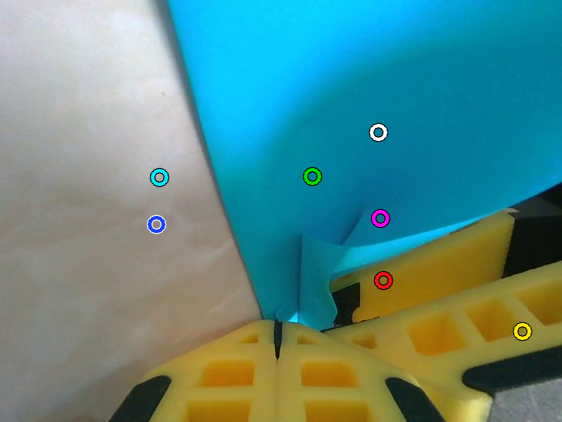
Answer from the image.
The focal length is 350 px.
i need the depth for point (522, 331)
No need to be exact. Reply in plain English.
It's 64 millimeters away.
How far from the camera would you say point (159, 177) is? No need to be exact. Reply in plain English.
65 millimeters, roughly.
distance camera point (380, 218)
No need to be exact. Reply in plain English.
98 millimeters or so.
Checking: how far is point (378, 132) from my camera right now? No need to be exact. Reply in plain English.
93 millimeters.
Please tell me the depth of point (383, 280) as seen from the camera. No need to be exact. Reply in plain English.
The depth is 96 millimeters.
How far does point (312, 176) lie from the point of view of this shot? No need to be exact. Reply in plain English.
It's roughly 87 millimeters from the lens.
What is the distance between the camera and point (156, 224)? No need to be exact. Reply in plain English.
Maybe 67 millimeters.
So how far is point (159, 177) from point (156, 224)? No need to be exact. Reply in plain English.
roughly 9 millimeters
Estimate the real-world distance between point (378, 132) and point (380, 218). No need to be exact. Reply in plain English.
The distance is about 24 millimeters.
